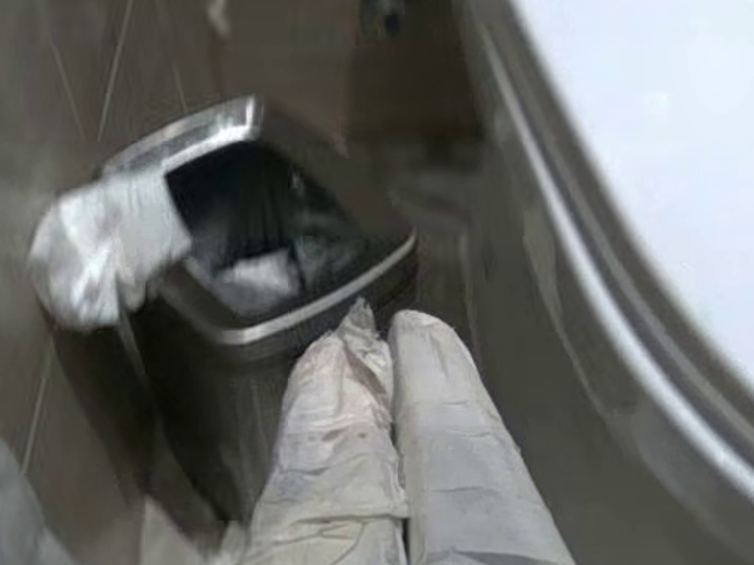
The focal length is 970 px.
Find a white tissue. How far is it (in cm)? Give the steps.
Pixel: (113, 236)
Endpoints: (34, 282), (180, 219)
Size in pixels = √((180 - 34)² + (282 - 219)²) = 159 px
Real size ≈ 10.4 cm
Depth = focal length × real size / size in pixels = 970 × 10.4 / 159 = 63.4 cm
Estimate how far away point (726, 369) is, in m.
0.39
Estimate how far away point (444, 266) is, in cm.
105.6
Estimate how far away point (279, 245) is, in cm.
82.3
